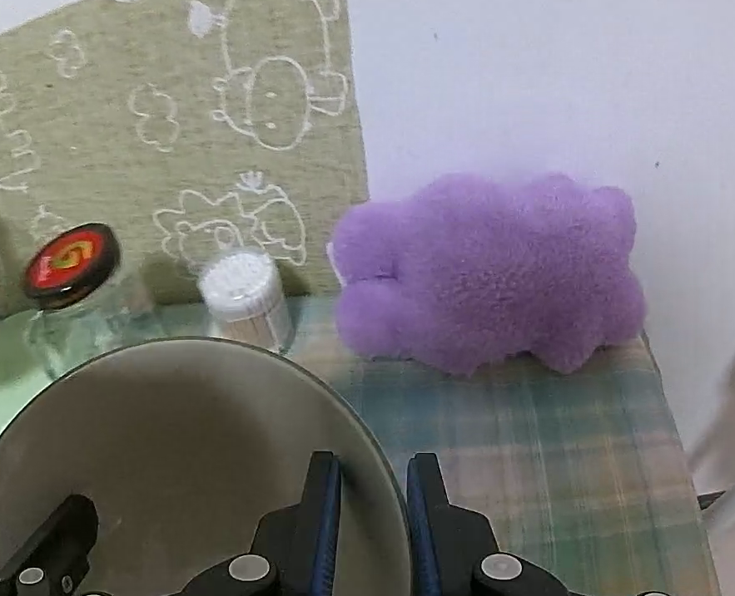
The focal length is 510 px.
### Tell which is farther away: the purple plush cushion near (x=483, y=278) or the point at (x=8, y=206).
point at (x=8, y=206)

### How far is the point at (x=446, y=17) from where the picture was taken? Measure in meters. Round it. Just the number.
0.28

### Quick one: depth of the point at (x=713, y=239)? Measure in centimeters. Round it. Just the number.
39

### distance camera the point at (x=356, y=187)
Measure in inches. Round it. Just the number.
15

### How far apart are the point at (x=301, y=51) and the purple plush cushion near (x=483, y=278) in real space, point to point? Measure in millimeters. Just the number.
185

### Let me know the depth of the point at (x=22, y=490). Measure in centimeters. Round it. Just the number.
12

